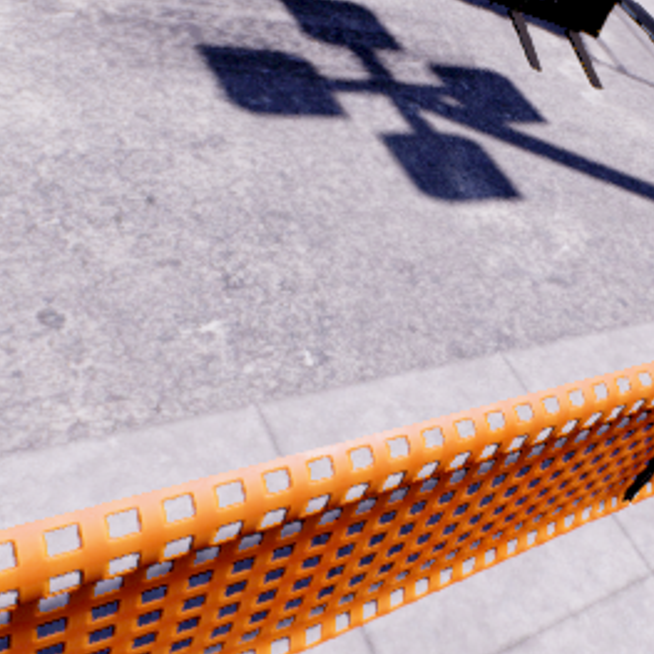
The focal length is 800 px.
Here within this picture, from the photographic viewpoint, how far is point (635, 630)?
293 cm

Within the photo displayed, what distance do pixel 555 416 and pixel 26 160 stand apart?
300cm

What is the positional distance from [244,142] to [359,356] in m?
1.64

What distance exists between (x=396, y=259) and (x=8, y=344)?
1.89 metres

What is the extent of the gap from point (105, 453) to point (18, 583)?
4.47ft

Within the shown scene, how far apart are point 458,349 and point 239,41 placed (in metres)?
2.84

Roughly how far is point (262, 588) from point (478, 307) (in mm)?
2360

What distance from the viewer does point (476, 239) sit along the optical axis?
15.4 ft

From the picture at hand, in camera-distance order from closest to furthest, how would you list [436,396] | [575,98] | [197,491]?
[197,491], [436,396], [575,98]

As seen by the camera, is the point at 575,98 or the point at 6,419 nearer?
the point at 6,419

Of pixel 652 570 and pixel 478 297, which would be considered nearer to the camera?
pixel 652 570

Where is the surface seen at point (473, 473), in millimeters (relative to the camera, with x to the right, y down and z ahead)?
(456, 444, 2381)

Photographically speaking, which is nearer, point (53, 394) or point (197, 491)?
point (197, 491)

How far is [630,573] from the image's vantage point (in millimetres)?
3107

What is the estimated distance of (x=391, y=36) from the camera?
631cm

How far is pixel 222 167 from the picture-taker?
454cm

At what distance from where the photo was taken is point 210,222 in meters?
4.20

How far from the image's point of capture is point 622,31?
320 inches

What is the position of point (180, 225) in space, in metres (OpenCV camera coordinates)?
(-0.66, -0.50, 4.13)

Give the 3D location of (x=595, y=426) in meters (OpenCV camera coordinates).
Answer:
(0.91, 0.34, 2.56)

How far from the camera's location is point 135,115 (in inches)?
183

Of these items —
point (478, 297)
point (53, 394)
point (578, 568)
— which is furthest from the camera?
point (478, 297)

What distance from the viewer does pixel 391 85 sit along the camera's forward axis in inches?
226
